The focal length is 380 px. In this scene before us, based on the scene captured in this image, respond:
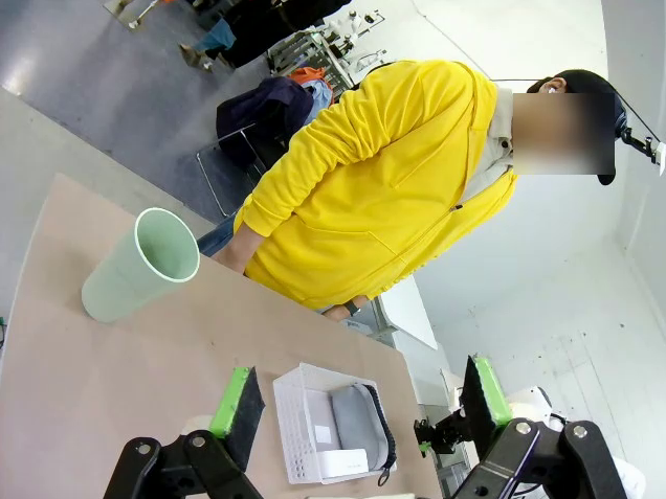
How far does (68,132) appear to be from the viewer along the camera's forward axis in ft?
5.023

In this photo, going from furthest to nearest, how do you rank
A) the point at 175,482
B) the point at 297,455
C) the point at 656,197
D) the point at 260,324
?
the point at 656,197 → the point at 260,324 → the point at 297,455 → the point at 175,482

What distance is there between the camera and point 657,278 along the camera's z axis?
2.547 metres

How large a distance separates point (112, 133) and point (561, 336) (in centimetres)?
391.9

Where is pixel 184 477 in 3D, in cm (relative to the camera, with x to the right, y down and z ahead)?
(-4.2, 6.4, 8.7)

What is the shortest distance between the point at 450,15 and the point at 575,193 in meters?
2.922

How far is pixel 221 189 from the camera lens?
2533mm

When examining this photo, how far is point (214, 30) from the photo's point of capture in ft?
9.206

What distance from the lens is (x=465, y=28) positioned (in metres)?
3.873

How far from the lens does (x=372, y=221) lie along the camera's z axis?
0.770 metres

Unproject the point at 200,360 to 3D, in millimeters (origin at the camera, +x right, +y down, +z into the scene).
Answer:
(-204, 168, 537)

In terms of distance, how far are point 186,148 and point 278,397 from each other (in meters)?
2.184

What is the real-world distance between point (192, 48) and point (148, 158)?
158.4 centimetres

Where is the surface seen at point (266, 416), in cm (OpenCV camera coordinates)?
(-11.5, 28.6, 59.7)

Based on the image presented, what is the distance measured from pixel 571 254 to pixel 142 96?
398.8cm

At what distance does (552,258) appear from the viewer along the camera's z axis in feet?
10.966

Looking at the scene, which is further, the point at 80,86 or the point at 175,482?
the point at 80,86

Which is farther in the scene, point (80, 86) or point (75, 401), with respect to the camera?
point (80, 86)

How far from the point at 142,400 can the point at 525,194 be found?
3194 mm

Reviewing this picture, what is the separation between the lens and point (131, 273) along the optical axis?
1.160 feet

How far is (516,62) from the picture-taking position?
3255mm

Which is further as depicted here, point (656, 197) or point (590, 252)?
point (590, 252)

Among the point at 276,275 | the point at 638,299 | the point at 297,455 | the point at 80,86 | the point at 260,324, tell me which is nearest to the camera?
the point at 297,455
